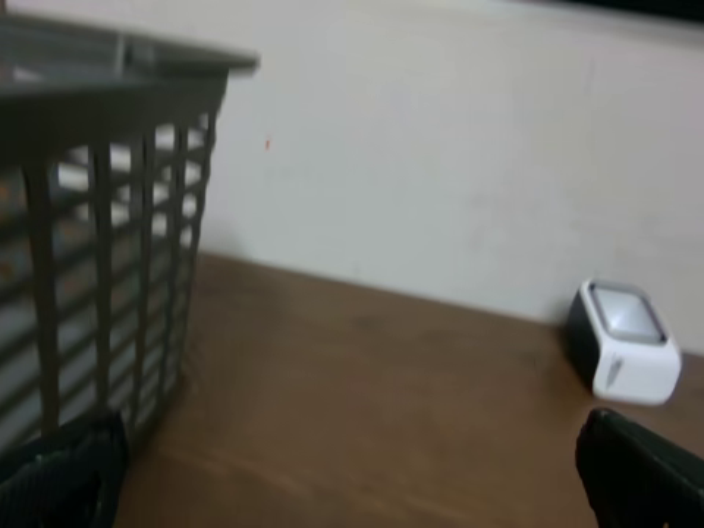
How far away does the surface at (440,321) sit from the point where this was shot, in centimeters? 59.5 centimeters
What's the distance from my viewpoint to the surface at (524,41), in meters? 0.523 meters
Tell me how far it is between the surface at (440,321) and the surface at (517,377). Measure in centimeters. 11.8 centimeters
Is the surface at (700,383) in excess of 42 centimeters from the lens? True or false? True
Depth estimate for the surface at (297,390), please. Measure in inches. 17.1 inches
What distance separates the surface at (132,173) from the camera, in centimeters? 20.3 centimeters
